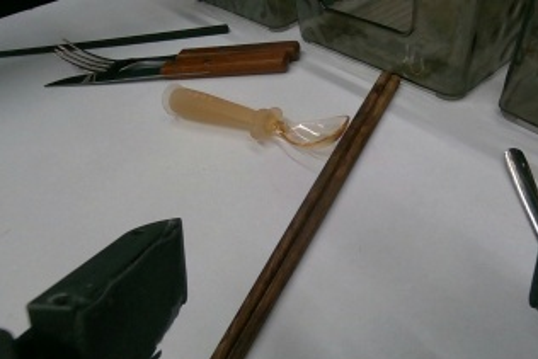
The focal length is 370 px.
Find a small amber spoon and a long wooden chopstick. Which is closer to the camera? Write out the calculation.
Small amber spoon: at (249, 118), depth ≈ 21.7 cm
Long wooden chopstick: at (300, 230), depth ≈ 16.8 cm
Depths: 16.8 < 21.7
Answer: long wooden chopstick
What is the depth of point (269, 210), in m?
0.18
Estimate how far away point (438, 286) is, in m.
0.14
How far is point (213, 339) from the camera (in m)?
0.14
